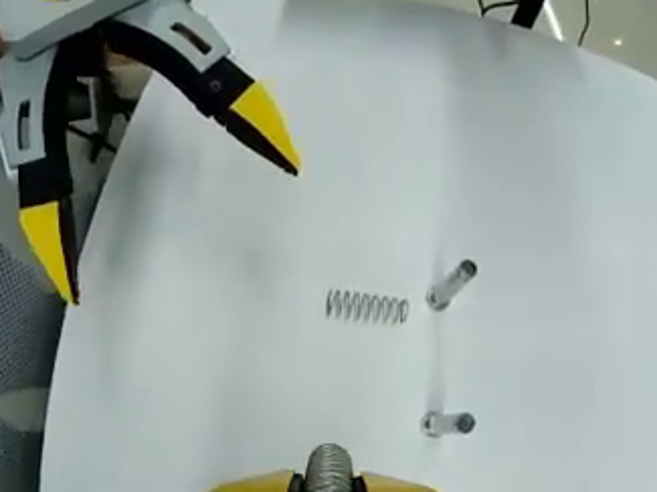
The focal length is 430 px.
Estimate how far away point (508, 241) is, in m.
0.304
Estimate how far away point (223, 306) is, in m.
0.279
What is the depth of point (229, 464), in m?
0.247
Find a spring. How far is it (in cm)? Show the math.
Location: (350, 306)
Edge pixels: (325, 302), (407, 315)
Size in the image = sqrt((407 - 325)**2 + (315 - 302)**2) = 83 px
Real size ~ 5.5 cm
Distance = focal length * real size / size in the image = 430 * 5.5 / 83 = 28.5 cm
